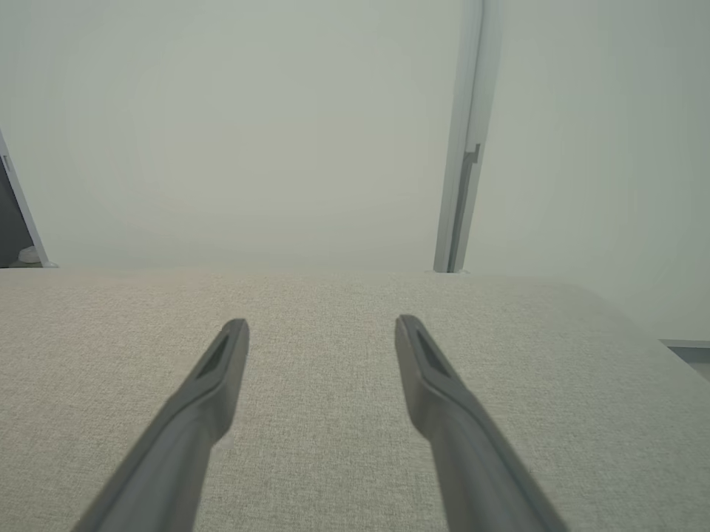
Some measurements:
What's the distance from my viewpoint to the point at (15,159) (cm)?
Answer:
The point at (15,159) sits about 76.7 cm away.
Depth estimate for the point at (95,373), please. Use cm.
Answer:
Looks like 28.4 cm.
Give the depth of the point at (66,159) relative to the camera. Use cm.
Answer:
I'd estimate 76.7 cm.
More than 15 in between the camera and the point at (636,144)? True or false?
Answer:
True
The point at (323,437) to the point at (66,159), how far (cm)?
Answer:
Best guess: 89.0 cm.
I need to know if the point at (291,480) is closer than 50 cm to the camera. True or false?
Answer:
True
